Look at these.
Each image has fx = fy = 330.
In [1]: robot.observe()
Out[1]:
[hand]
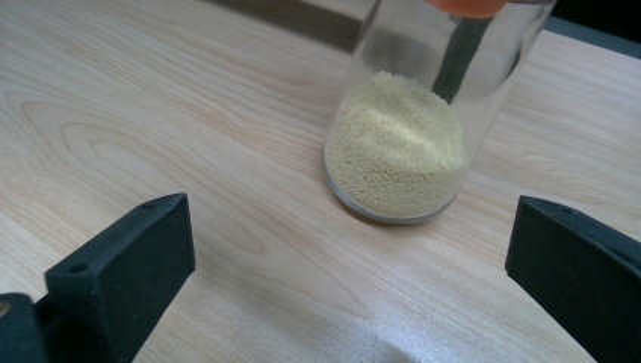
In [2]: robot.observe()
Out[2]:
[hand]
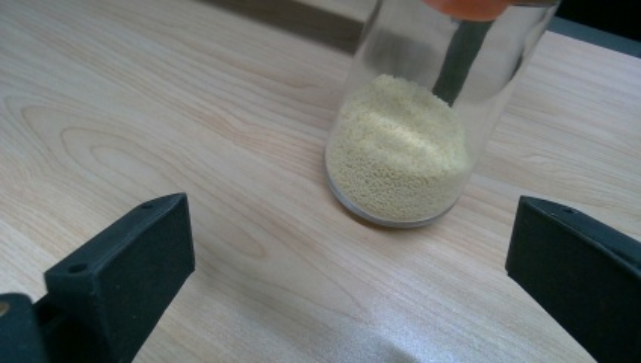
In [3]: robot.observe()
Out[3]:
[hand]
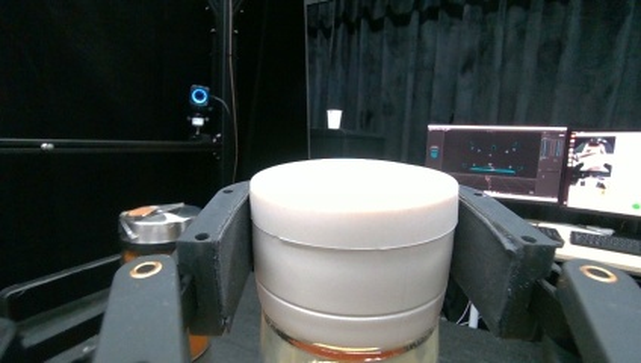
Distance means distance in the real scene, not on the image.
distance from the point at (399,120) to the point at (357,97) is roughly 11.4 inches
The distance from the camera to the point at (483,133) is 61.2 inches.
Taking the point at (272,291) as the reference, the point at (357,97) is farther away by 73.3 inches.
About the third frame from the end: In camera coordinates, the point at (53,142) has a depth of 4.6 inches.
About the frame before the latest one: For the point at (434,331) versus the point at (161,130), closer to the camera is the point at (434,331).
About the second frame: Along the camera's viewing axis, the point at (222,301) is 3.6 inches out.
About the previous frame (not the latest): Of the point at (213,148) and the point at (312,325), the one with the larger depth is the point at (213,148).
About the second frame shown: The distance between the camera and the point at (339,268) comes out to 4.1 inches.
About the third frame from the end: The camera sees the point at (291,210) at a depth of 4.5 inches.
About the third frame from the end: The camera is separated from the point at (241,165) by 4.9 inches.
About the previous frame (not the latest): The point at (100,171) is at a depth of 4.5 inches.
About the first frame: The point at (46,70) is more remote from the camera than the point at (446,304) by 1.5 inches.
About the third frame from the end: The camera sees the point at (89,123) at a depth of 5.0 inches.
